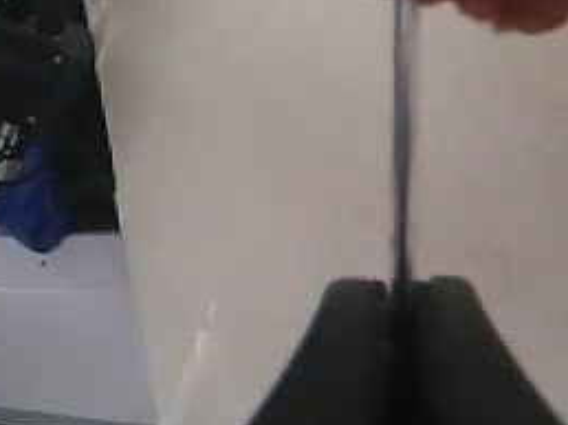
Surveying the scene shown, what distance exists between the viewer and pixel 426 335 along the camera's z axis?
0.338 feet

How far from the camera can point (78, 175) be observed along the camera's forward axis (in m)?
1.400

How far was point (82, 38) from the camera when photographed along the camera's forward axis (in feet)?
4.053

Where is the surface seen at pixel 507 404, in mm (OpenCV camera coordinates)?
(18, 15, 90)

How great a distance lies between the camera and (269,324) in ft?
1.706

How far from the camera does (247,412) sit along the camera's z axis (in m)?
0.514

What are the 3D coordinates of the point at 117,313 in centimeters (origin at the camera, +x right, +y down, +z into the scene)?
(-21.0, 12.6, 145.5)

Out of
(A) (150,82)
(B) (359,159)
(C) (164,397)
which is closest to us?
(B) (359,159)

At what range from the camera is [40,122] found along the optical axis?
4.076ft

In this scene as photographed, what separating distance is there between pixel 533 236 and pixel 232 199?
0.996 feet

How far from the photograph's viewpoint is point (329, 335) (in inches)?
4.05

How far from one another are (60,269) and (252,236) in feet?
3.029

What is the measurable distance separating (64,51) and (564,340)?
0.980 meters

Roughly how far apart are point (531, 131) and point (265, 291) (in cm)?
21.2

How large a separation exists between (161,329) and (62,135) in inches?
27.02

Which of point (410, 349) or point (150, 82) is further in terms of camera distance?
point (150, 82)

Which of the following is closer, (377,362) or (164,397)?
(377,362)

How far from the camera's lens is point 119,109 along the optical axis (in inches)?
38.89

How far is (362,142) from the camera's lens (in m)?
0.480

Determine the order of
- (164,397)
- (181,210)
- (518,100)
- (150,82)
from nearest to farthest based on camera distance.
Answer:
(518,100) < (164,397) < (181,210) < (150,82)

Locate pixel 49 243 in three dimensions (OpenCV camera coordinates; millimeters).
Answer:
(-300, 36, 1463)

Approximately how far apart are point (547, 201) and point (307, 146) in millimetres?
216

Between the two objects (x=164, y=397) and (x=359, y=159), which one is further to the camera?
(x=164, y=397)
